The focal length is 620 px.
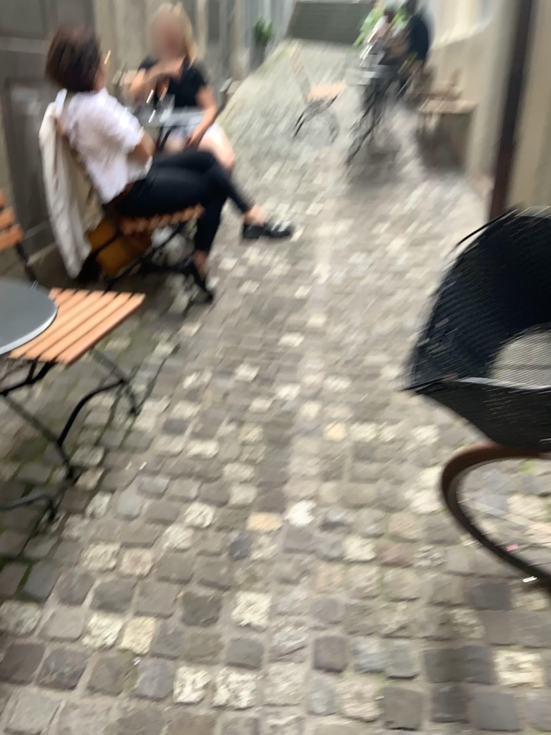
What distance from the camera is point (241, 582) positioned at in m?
1.66

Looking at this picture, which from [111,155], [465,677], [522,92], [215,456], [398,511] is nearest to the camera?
[465,677]

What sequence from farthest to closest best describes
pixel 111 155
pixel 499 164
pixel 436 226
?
pixel 436 226
pixel 499 164
pixel 111 155

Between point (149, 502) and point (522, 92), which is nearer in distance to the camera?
point (149, 502)

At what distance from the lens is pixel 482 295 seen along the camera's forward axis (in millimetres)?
1116

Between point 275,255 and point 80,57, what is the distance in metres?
1.52

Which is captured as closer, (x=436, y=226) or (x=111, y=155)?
(x=111, y=155)

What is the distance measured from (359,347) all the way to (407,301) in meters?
0.58

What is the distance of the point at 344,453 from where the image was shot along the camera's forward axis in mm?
2133

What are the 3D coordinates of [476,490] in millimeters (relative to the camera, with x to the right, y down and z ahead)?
(589, 383, 1793)

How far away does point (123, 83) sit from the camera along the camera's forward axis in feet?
11.3

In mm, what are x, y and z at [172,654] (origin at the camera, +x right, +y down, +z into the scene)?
(-245, 707, 1474)

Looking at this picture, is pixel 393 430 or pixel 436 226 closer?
pixel 393 430

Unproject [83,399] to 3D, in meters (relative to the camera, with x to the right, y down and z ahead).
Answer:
(-0.70, 0.14, 2.25)

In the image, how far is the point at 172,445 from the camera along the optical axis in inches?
84.2

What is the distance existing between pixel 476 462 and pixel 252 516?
0.68 m

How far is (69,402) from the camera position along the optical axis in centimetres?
231

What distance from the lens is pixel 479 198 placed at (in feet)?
14.7

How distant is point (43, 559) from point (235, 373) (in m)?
1.10

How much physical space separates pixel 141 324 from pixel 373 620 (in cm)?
177

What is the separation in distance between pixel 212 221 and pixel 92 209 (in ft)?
1.99

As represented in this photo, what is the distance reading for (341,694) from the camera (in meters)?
1.40

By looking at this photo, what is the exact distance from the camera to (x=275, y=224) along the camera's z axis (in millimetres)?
3064
